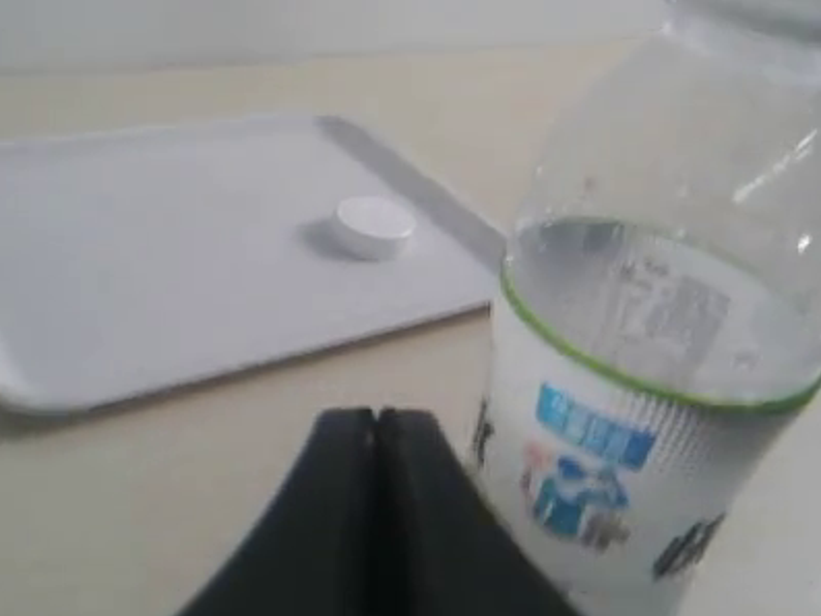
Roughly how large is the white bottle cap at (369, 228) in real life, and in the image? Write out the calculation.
True size: about 4.2 cm
Edge pixels: (331, 228), (414, 228)
Size in pixels = 414 - 331 = 83 px
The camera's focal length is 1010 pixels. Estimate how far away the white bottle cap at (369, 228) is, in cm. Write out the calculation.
Distance = focal length * true size / size in pixels = 1010 * 4.2 / 83 = 51.1 cm
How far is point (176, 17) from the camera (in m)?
0.65
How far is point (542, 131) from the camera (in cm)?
67.4
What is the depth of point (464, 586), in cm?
7.7
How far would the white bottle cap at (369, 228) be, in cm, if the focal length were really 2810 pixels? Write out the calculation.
Distance = focal length * true size / size in pixels = 2810 * 4.2 / 83 = 142.2 cm
